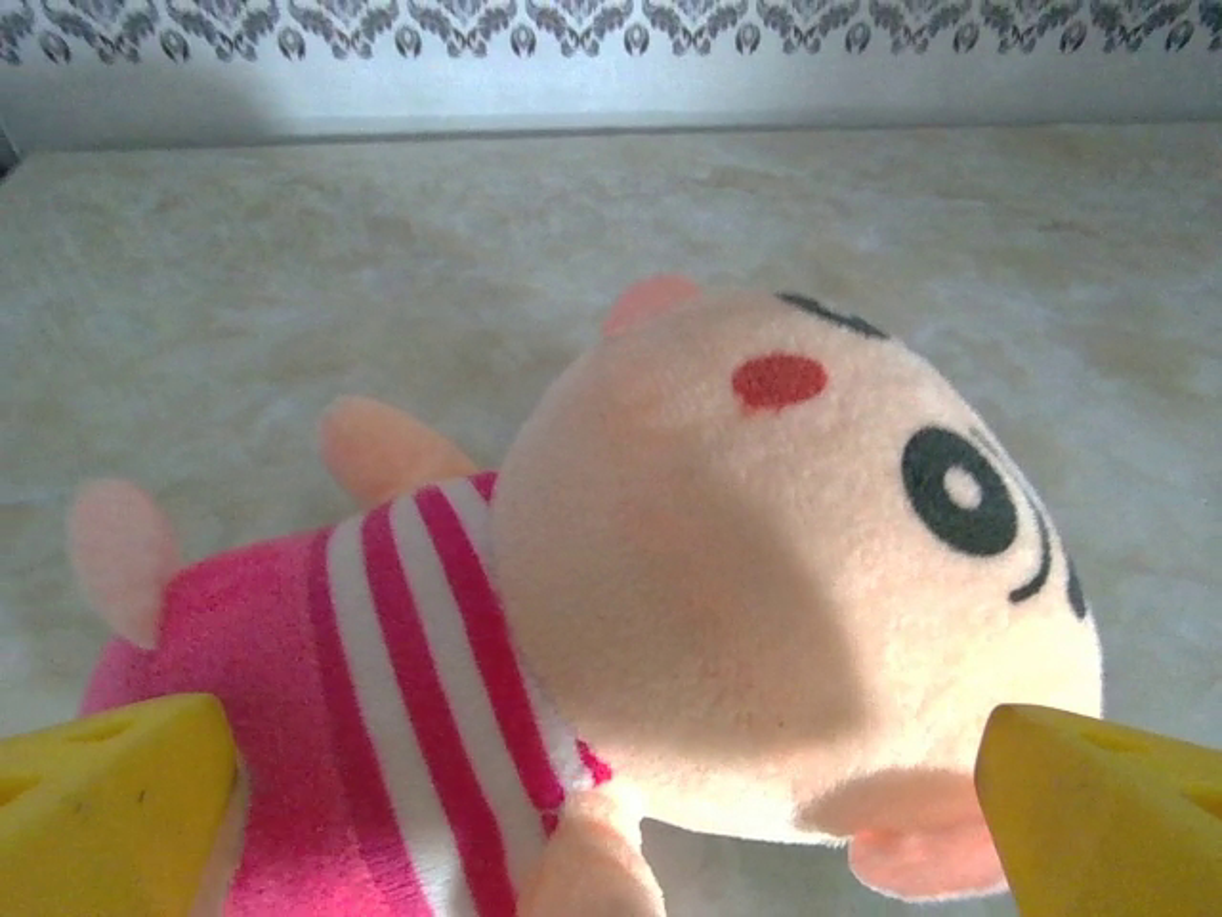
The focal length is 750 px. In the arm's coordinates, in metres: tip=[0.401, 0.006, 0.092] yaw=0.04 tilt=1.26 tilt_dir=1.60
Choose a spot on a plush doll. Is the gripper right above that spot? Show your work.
Plush doll: pixel (764, 575)
Spot straight below the gripper: (598, 816)
Error right in the picture ≈ 0.023 m
Error up in the picture ≈ 0.024 m
Picture right, in the arm's axes = (cos(yaw), sin(yaw)) = (cos(0.04), sin(0.04)) = (0.999, 0.040)
Picture up, in the arm's axes = (-sin(yaw), cos(yaw)) = (-0.040, 0.999)
Move = error right × picture right + error up × picture up = 0.023 × (0.999, 0.040) + 0.024 × (-0.040, 0.999) = (0.022, 0.025) m
Goal = tip + move = (0.401, 0.006) + (0.022, 0.025) = (0.423, 0.031) m
Length of the move = √(0.022² + 0.025²) = 0.033 m
Lined up (within 0.02 m)? 0.033 ≥ 0.02, so no
